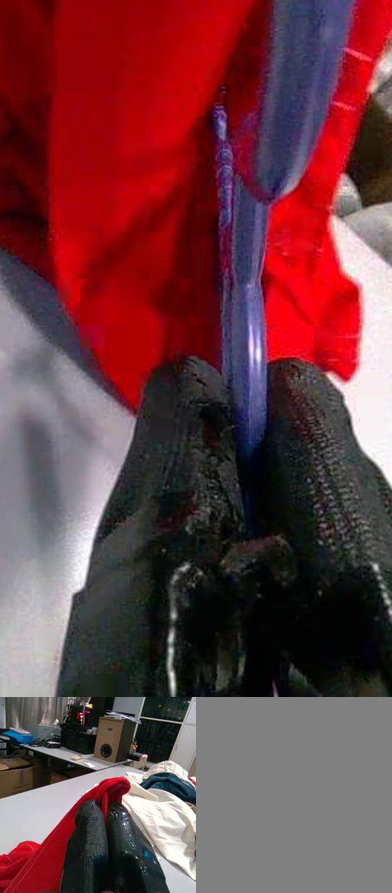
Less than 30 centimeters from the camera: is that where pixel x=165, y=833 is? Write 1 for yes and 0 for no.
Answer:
0
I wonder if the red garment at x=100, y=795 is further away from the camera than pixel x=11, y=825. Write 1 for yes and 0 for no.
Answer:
0
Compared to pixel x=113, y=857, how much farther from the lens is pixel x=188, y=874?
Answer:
approximately 34.7 centimeters
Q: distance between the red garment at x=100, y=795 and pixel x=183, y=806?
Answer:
approximately 51.6 centimeters
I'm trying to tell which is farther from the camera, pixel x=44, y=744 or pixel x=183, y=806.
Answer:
pixel x=44, y=744
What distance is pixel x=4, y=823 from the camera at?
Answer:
approximately 43.7 centimeters
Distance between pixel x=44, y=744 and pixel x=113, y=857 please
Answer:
approximately 145.5 centimeters
